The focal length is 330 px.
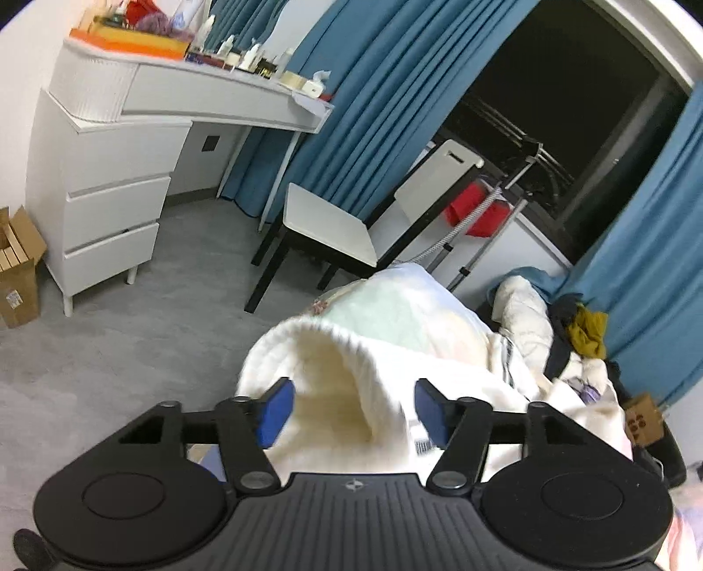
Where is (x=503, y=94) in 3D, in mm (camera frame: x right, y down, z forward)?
(809, -1148, 1411)

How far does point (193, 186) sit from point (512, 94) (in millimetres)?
1838

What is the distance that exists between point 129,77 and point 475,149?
1.64 m

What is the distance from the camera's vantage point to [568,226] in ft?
5.19

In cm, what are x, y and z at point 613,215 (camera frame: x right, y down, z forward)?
(150.0, -51.1, 143.7)

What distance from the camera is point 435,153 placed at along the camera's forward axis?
1330 mm

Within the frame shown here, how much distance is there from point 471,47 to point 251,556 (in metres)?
1.86

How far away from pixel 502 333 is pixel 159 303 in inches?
51.77

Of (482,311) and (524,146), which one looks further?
(482,311)

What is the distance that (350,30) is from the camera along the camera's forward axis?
134.1cm

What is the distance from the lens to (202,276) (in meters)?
1.32

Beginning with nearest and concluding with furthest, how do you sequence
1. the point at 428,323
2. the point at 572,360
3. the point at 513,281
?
the point at 428,323 → the point at 572,360 → the point at 513,281

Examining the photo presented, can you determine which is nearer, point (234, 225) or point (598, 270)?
point (598, 270)

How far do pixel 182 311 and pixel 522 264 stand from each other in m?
1.63

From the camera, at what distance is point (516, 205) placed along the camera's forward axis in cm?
124.9

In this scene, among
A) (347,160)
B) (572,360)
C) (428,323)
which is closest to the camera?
(428,323)

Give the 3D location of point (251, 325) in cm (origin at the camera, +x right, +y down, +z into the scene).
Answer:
(-41.9, 8.9, 129.1)

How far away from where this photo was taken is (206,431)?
8.4cm

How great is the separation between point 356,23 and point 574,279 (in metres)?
1.78

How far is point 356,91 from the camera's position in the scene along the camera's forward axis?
150.0cm

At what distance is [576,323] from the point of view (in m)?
1.28

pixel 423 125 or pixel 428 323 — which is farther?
pixel 423 125

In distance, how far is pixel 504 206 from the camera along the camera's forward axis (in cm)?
135.9
